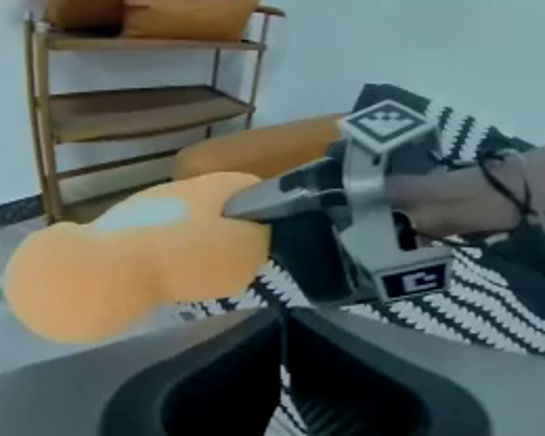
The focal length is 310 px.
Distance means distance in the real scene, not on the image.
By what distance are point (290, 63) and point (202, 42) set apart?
0.437 metres

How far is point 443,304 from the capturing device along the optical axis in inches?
21.51

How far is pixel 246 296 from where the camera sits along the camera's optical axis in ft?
1.784

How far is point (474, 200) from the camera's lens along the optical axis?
20.9 centimetres

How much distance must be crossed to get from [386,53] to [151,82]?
2.621ft

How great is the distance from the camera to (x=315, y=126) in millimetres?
768

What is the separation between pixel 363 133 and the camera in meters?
0.239

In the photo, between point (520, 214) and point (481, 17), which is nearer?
point (520, 214)

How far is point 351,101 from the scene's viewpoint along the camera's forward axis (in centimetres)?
97.9

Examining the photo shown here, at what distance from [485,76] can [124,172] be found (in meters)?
1.222

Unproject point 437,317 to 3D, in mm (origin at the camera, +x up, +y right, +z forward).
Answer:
(-184, 287, 525)

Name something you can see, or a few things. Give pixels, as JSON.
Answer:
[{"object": "pillow", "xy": [107, 260]}]

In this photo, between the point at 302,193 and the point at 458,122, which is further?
the point at 458,122

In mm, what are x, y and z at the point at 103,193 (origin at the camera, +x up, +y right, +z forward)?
(72, -619, 1082)

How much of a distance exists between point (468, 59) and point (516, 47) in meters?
0.134

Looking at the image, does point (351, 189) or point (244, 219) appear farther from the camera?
point (244, 219)

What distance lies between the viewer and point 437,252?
187 millimetres

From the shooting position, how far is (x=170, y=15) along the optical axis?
2.038 ft
